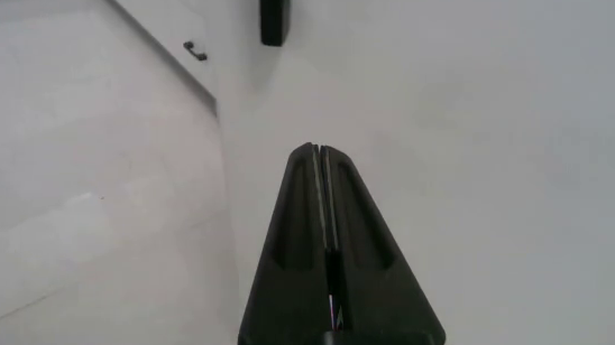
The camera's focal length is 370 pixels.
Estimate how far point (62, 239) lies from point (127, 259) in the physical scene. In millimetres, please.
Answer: Approximately 159 millimetres.
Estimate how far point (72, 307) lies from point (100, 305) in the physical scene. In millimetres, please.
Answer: Approximately 50 millimetres.
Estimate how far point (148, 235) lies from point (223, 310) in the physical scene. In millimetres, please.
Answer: Approximately 249 millimetres.
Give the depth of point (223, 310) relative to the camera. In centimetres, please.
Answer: The camera is 69.4 centimetres from point (223, 310).
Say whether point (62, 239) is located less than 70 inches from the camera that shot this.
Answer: Yes
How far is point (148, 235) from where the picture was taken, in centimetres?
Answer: I'd estimate 79.3 centimetres.
